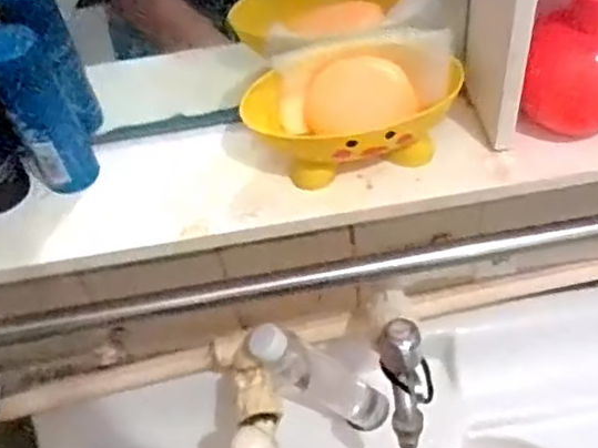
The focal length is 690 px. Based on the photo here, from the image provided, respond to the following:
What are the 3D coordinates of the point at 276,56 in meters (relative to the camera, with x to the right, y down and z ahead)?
(-0.012, -0.097, 0.406)

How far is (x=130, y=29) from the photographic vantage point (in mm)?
874

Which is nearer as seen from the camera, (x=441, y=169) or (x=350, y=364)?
(x=441, y=169)

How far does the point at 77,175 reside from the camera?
42.0cm

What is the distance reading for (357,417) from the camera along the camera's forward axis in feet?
2.110

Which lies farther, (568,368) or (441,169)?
(568,368)

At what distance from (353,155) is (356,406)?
1.134 feet

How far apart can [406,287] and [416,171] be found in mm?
180

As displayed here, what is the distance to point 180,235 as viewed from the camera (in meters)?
0.394

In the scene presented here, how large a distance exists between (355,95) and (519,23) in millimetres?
102

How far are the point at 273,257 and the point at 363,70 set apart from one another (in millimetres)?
215

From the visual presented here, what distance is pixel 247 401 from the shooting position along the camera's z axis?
542 millimetres

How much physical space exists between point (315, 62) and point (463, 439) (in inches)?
16.51

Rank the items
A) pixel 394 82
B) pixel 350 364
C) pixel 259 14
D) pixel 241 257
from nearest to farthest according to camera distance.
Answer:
pixel 394 82 < pixel 259 14 < pixel 241 257 < pixel 350 364

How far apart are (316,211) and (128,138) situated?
0.447ft

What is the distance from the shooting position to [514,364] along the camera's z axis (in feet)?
2.170

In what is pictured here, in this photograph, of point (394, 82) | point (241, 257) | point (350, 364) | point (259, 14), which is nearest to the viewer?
point (394, 82)

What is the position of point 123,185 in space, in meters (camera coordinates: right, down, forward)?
(-0.104, -0.023, 0.422)

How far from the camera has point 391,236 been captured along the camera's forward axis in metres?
0.565

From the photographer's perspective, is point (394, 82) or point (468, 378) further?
point (468, 378)

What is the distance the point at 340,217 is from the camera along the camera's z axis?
39.5 cm

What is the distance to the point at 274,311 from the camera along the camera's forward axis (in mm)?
648

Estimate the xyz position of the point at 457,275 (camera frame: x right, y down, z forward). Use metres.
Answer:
(0.131, 0.043, 0.559)
